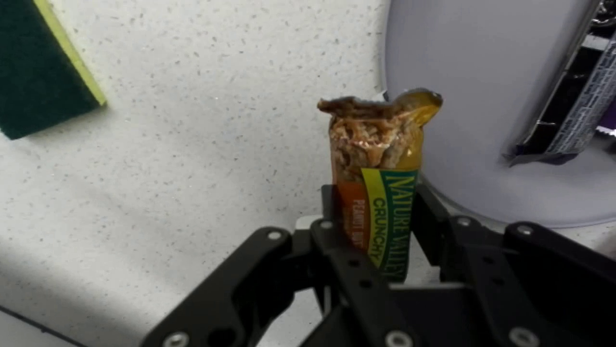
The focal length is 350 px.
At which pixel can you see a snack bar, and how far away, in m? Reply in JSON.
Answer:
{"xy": [375, 144], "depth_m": 0.142}

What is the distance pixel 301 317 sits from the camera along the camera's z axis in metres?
0.31

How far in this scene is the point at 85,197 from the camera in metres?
0.27

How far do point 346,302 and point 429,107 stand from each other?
8.9cm

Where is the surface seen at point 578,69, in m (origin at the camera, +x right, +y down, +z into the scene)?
(0.166, -0.064, 0.218)

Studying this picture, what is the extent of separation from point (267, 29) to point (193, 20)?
0.05m

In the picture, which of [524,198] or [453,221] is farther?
[524,198]

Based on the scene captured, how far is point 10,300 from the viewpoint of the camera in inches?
12.35

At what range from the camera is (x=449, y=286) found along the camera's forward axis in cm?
10.0

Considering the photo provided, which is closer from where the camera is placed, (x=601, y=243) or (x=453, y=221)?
(x=453, y=221)

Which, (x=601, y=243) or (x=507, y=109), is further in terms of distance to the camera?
(x=601, y=243)

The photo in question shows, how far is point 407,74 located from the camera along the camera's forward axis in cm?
22.1

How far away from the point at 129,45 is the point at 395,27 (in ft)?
0.54

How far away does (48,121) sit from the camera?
0.23m

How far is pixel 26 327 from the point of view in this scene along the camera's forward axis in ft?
1.02

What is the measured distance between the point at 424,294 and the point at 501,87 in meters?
0.18

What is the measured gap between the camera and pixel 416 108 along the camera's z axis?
0.14m

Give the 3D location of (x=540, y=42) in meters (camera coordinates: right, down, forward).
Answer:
(0.139, -0.079, 0.214)
